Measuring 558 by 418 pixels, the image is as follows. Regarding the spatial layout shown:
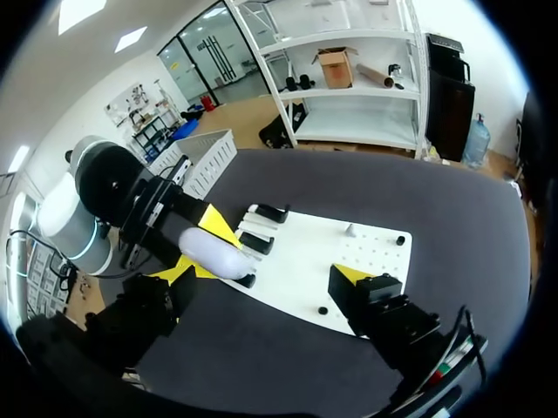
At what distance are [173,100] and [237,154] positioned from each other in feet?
14.56

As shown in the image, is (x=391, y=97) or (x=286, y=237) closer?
(x=286, y=237)

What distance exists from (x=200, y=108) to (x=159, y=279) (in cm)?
490.1

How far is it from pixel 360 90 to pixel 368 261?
3.886 ft

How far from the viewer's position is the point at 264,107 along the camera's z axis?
9.000ft

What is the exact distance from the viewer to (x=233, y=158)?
20.83 inches

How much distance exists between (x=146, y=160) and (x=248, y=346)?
411.3cm

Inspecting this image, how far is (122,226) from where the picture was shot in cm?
14.4

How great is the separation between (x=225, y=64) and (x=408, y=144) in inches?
138.90

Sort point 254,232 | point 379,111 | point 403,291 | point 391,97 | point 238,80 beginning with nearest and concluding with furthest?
point 403,291 → point 254,232 → point 391,97 → point 379,111 → point 238,80

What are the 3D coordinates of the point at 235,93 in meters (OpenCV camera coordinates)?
(-0.693, -2.375, 3.454)

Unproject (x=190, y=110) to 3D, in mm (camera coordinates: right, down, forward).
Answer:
(-1984, -2389, 4009)

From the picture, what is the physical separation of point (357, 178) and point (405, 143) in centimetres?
120.5

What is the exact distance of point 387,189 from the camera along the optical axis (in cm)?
27.9

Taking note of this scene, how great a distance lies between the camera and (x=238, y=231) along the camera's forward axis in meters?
0.34

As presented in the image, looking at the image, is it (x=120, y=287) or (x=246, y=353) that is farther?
(x=120, y=287)

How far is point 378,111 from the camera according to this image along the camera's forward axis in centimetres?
138.6

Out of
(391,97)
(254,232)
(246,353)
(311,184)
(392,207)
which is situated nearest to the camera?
(246,353)

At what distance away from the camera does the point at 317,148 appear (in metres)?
1.54

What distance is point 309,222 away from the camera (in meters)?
0.30

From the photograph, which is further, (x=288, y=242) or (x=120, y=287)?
(x=120, y=287)

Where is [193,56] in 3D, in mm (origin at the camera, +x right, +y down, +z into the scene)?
(-1600, -3153, 2763)

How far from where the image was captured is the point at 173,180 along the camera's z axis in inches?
6.67
